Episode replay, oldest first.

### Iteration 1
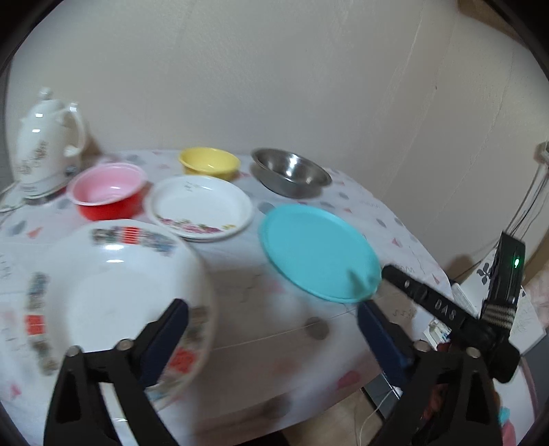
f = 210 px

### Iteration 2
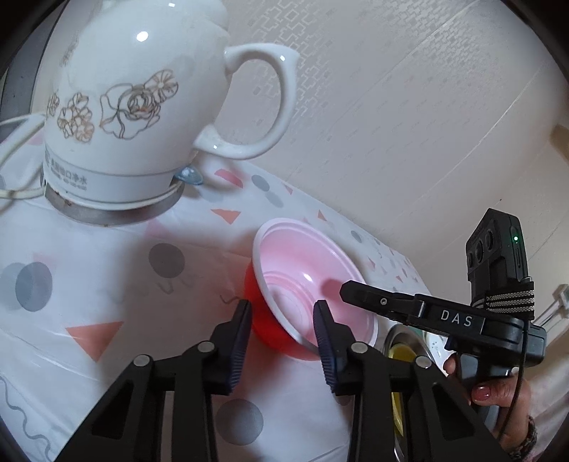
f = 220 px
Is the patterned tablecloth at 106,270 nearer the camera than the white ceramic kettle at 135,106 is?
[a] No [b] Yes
[a] No
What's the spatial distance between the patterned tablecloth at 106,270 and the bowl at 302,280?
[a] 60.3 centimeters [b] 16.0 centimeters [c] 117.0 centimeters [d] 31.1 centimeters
[b] 16.0 centimeters
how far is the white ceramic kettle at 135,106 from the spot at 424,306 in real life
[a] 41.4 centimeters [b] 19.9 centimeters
[b] 19.9 centimeters
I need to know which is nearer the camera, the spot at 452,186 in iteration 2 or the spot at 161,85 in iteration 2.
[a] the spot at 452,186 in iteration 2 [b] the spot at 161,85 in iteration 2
[b] the spot at 161,85 in iteration 2
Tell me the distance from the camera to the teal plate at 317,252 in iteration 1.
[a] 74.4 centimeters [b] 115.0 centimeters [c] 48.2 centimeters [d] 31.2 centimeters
[d] 31.2 centimeters
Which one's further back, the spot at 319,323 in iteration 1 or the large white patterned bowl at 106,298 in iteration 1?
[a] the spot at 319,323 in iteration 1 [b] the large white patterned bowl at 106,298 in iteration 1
[a] the spot at 319,323 in iteration 1
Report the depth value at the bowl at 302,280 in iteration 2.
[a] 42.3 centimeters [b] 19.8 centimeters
[b] 19.8 centimeters
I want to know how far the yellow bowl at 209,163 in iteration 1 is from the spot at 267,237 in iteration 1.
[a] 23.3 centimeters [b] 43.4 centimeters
[a] 23.3 centimeters
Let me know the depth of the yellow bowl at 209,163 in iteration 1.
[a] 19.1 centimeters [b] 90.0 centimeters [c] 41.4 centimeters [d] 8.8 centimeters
[c] 41.4 centimeters
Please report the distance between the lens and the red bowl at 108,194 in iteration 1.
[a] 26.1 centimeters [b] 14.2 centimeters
[a] 26.1 centimeters
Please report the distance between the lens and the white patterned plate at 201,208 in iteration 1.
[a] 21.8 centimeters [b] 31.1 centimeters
[b] 31.1 centimeters
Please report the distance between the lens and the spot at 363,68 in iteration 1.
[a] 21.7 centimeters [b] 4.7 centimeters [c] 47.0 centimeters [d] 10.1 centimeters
[c] 47.0 centimeters
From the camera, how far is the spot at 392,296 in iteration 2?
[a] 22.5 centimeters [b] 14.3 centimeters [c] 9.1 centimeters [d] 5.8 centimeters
[b] 14.3 centimeters
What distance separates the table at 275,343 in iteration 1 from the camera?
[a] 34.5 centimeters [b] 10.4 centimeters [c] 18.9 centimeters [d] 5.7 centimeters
[c] 18.9 centimeters
